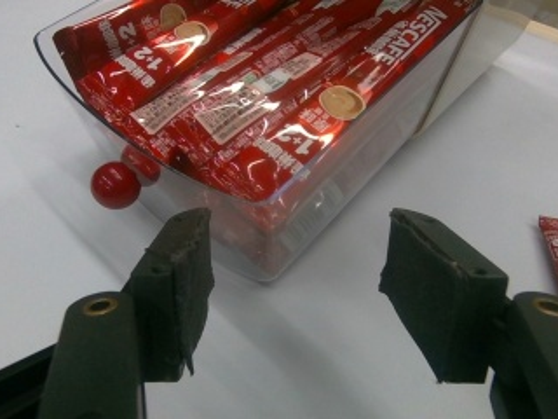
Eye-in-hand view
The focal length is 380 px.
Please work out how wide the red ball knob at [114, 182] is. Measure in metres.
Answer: 0.016 meters.
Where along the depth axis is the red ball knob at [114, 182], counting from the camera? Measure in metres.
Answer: 0.131 meters.
